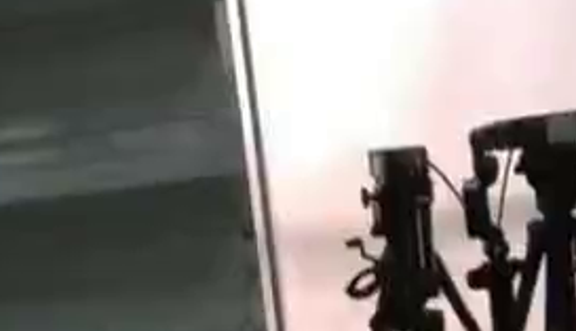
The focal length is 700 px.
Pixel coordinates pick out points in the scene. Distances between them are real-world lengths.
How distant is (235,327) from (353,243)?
32.3 cm

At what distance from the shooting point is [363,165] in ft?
5.04

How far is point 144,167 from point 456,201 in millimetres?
802

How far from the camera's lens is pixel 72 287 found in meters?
1.38

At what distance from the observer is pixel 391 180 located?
1.12m

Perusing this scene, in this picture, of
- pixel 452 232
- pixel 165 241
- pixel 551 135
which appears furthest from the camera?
pixel 452 232

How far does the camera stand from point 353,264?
1.48 meters

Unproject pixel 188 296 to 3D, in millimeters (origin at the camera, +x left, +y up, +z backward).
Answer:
(200, -262, -1379)

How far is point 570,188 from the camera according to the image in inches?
47.16

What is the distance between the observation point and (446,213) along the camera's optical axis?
61.33 inches

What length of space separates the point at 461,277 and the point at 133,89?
2.603 feet

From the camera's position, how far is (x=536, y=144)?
1.19m

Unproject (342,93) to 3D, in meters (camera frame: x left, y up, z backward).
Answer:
(-0.117, 0.156, -1.565)

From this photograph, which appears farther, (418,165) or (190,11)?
(190,11)

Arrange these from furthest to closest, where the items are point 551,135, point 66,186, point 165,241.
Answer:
point 165,241, point 551,135, point 66,186

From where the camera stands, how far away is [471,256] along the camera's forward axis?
1531mm

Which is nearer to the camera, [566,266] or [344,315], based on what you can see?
[566,266]

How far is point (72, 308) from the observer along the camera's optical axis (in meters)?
1.38

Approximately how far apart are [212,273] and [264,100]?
0.39 m

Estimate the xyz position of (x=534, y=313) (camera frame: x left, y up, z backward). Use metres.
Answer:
(-0.442, -0.266, -1.278)

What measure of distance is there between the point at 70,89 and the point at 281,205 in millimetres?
499

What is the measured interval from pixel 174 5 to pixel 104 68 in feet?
0.64

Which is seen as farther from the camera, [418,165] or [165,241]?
[165,241]
